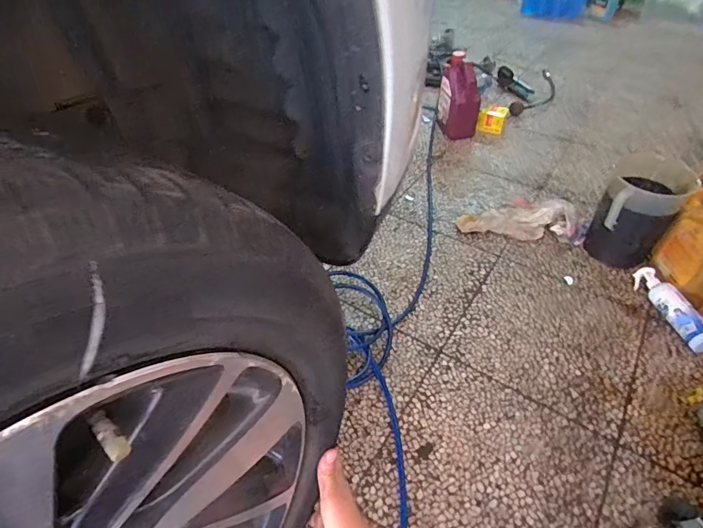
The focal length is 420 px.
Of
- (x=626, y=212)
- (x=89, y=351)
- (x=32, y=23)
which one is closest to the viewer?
(x=89, y=351)

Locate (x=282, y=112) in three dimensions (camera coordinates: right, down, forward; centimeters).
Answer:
(-7.6, -16.7, 46.2)

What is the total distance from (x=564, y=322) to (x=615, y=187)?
1.144 feet

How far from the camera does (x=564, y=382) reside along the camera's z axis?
929mm

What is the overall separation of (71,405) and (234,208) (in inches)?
5.42

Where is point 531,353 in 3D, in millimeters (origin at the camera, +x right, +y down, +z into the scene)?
(418, 209, 977)

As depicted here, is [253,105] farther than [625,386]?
No

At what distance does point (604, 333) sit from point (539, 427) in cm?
32.1

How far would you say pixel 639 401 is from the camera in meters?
0.895

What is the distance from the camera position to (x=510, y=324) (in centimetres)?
103.7

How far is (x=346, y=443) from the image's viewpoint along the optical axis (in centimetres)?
85.3

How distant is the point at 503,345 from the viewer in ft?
3.262

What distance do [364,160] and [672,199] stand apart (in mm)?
913

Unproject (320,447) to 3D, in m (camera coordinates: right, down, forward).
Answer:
(-0.037, 0.219, 0.503)

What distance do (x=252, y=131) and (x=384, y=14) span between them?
0.258m

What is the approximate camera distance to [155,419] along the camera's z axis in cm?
27.8

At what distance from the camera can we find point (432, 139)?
1.626 metres

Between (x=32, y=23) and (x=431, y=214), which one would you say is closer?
(x=32, y=23)

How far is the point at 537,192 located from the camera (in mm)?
1377

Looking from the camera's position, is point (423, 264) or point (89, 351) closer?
point (89, 351)

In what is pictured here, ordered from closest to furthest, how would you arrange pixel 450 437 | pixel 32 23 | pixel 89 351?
pixel 89 351, pixel 32 23, pixel 450 437

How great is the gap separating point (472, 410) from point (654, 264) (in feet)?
2.105

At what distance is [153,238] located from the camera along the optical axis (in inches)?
8.30
